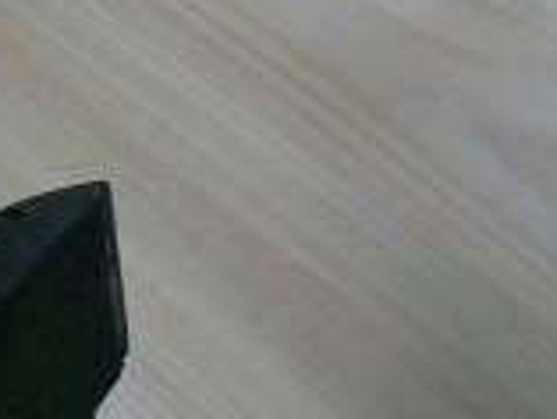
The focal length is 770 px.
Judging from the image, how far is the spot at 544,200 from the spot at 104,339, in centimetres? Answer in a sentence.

The spot at 104,339 lies at a distance from the spot at 544,200 of about 12 centimetres.

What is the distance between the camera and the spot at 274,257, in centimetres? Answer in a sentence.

The distance from the camera to the spot at 274,257 is 18 centimetres.

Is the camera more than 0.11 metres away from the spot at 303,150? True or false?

true

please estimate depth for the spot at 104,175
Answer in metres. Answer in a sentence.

The range from the camera to the spot at 104,175 is 0.20 metres.

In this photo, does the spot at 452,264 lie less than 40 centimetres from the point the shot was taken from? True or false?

true

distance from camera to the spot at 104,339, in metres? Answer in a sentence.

The spot at 104,339 appears at a camera distance of 0.09 metres.

